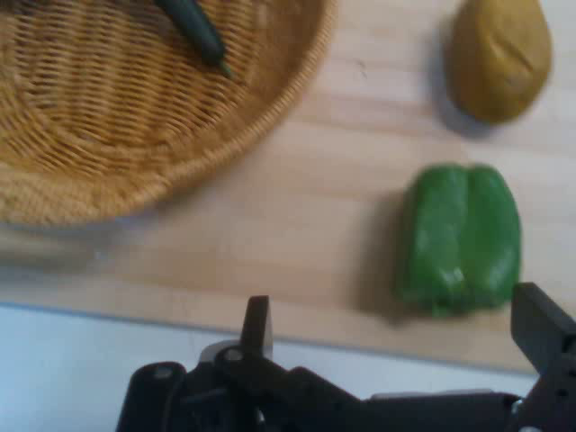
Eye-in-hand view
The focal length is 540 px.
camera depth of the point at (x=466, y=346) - 34 cm
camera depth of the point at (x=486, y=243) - 30 cm
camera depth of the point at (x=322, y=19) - 30 cm
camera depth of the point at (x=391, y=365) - 34 cm
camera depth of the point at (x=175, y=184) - 28 cm
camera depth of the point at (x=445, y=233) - 30 cm
